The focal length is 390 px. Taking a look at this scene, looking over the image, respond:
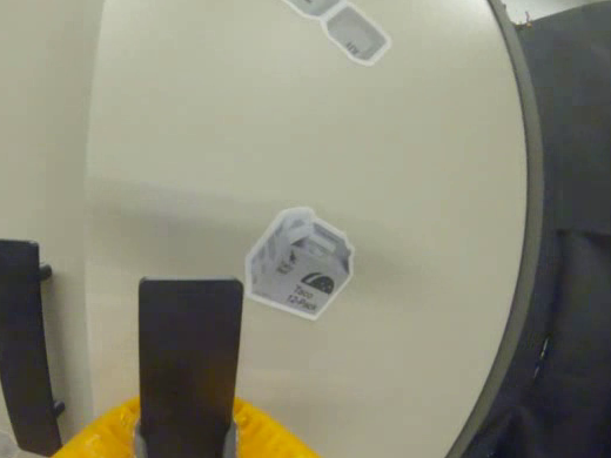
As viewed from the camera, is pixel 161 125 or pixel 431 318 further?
pixel 431 318

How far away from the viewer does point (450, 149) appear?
0.179m

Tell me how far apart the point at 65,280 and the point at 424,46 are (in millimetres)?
237

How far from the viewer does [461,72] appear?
17.7 cm

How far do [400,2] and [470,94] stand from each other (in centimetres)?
6.4

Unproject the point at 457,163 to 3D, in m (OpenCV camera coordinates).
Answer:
(0.081, -0.038, 0.181)

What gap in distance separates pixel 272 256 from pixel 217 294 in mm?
54

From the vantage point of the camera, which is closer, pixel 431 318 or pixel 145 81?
pixel 145 81

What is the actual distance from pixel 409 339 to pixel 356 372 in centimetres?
3.4

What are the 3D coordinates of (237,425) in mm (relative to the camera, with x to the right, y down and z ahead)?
(-18, 76, 112)

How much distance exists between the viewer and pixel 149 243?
14.2 cm

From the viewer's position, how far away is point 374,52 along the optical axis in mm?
162

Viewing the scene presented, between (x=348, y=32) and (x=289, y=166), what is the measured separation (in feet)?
0.269

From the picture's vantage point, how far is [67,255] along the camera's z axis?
16.3 centimetres

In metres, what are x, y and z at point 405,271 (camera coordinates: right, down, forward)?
(0.050, 0.022, 0.180)

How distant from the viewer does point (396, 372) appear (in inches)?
7.44

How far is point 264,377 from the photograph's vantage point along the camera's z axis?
0.166 metres

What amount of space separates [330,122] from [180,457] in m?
0.159

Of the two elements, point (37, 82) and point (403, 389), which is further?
point (403, 389)

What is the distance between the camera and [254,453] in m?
0.096

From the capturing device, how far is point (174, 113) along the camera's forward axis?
0.457 feet
